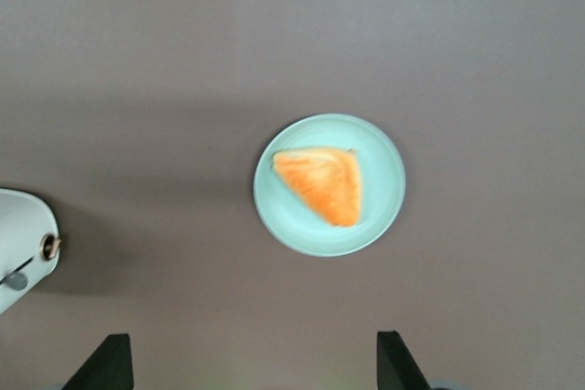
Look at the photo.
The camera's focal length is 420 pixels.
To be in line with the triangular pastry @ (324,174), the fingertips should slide 0.060 meters to the right.
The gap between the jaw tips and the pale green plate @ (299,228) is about 0.442 meters.
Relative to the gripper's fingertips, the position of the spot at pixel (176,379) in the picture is lower.
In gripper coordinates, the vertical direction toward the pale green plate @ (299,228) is down.
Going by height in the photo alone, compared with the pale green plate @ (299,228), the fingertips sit lower.
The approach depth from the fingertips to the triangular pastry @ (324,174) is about 0.399 meters.
